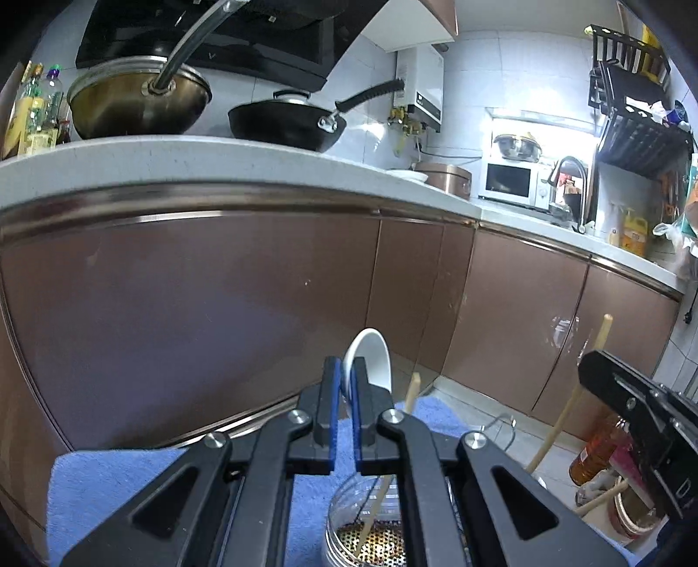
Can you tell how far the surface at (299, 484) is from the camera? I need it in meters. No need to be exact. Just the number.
0.24

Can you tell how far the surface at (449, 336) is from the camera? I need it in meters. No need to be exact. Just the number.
1.00

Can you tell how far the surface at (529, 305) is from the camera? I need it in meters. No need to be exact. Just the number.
0.79

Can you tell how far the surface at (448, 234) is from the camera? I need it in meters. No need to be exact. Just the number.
0.70

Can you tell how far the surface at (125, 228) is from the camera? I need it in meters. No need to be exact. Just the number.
0.19

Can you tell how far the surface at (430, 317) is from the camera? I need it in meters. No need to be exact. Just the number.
0.78

